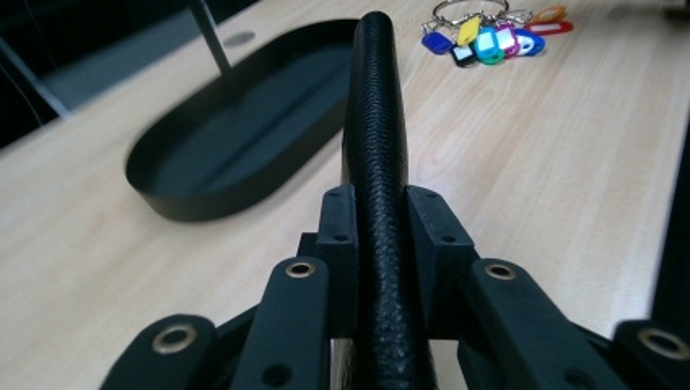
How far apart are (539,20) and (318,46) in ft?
0.81

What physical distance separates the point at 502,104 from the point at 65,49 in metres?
1.82

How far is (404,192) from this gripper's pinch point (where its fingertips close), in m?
0.01

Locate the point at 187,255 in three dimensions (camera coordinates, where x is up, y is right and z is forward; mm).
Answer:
(-43, -112, 250)

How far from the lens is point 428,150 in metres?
0.28

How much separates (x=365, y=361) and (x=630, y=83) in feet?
1.09

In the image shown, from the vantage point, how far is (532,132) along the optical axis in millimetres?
269

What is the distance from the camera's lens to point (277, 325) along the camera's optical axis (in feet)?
0.18

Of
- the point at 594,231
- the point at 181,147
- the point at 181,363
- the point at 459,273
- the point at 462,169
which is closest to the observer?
the point at 181,363

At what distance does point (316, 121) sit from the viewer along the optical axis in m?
0.28

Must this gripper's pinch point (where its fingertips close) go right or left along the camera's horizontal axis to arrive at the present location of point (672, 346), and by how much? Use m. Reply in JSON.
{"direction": "right", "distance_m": 0.042}

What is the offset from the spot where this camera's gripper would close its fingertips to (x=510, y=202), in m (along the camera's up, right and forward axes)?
(0.003, 0.098, 0.116)

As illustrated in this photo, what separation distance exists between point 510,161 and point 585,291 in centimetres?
10.3

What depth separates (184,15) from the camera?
162.3 cm

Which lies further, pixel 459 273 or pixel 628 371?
pixel 459 273

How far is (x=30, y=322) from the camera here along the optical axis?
0.24 m

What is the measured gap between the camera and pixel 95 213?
302mm

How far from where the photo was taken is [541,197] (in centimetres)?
22.8

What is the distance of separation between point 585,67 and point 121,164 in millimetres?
443

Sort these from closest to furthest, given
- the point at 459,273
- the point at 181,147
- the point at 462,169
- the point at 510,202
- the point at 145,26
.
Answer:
the point at 459,273, the point at 510,202, the point at 462,169, the point at 181,147, the point at 145,26

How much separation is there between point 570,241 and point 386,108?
13.8cm

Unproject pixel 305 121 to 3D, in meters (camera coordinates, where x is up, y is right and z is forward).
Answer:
(0.072, -0.039, 0.343)

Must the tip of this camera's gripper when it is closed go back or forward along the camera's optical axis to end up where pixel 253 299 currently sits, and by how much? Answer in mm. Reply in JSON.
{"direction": "forward", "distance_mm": 103}

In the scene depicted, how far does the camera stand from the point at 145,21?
1.57m

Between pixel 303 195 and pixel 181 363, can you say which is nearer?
pixel 181 363

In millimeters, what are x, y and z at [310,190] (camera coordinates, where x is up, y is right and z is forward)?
(3, -27, 273)

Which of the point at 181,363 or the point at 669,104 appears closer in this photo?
the point at 181,363
